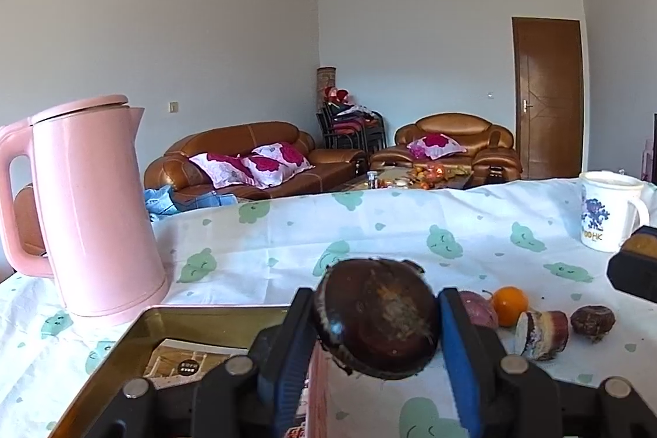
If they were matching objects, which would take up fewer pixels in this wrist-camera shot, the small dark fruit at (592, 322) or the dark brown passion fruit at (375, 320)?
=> the small dark fruit
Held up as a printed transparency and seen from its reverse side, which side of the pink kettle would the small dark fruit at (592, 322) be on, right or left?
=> left
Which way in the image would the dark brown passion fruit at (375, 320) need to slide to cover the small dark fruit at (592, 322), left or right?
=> right
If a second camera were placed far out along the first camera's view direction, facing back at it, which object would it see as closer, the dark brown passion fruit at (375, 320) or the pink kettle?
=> the pink kettle
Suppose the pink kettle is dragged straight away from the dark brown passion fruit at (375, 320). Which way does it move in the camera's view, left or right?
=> left
